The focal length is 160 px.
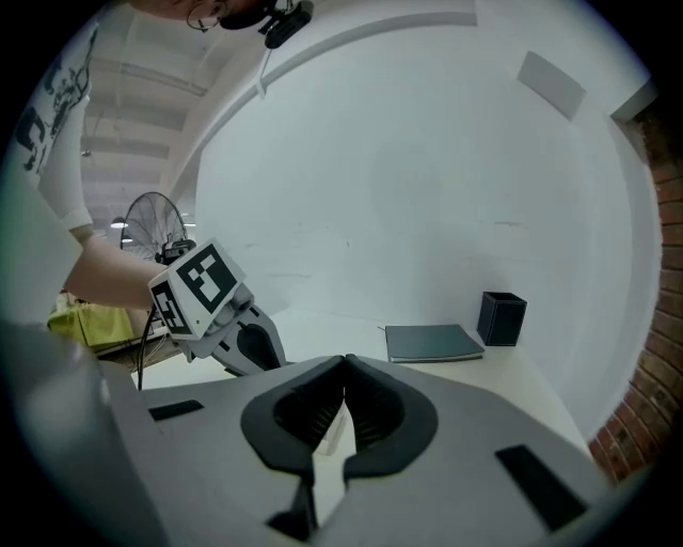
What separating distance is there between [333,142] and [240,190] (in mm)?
648

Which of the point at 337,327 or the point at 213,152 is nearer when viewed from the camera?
the point at 337,327

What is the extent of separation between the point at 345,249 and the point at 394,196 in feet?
0.781

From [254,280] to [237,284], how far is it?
76.2 centimetres

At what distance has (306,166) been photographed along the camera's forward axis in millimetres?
583

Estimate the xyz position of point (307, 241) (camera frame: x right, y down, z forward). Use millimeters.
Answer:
(-140, -123, 623)

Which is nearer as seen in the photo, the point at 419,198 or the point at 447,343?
the point at 447,343

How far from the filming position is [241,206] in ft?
2.677

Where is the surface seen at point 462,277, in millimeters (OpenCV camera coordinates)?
(347, 12, 406)

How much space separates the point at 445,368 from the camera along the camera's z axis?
279mm

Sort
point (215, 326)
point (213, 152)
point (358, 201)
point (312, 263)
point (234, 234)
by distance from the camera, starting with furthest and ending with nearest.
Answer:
point (213, 152), point (234, 234), point (312, 263), point (358, 201), point (215, 326)

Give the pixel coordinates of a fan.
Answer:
(156,222)

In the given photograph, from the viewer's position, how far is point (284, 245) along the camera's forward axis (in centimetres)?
68.5

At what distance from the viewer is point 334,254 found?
57.6cm

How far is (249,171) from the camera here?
0.759 m

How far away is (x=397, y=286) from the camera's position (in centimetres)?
49.2

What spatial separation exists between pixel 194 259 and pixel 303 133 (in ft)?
2.488

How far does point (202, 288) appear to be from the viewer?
0.397ft
